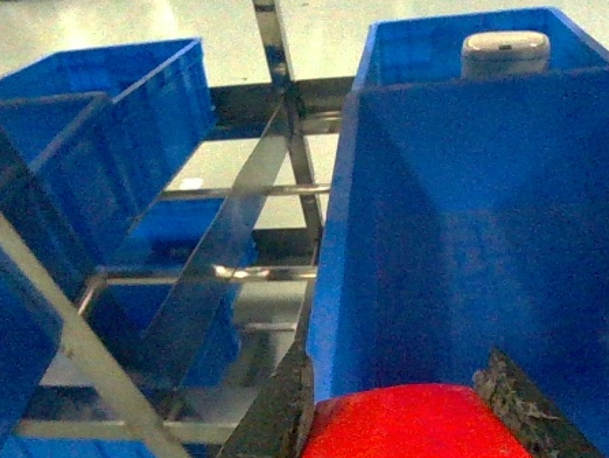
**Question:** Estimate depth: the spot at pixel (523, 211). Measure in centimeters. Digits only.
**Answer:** 66.7

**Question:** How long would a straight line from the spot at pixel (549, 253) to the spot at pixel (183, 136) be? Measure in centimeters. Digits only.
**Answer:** 65.0

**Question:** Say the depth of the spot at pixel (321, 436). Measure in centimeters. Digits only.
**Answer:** 8.3

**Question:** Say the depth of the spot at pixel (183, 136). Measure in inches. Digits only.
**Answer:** 38.7

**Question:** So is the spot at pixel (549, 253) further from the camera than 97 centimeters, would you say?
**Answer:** No

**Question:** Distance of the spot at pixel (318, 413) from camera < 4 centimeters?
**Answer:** No

